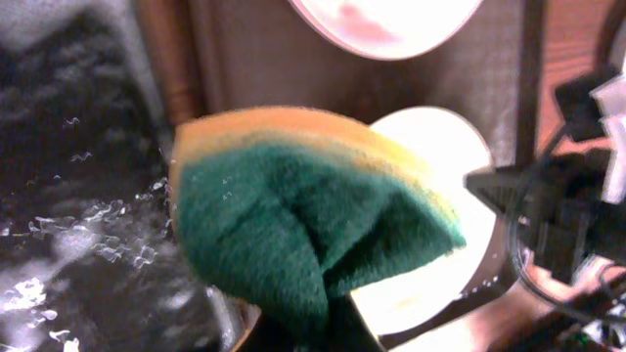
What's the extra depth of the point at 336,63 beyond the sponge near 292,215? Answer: The point at 336,63 is farther by 13.7 cm.
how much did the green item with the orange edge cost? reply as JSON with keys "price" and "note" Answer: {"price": null, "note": "can't tell the price from a photo"}
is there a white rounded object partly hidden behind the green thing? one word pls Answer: Yes
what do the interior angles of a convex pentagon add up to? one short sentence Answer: They add up to 540 degrees.
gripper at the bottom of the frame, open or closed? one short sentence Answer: It looks closed, pinching the green item.
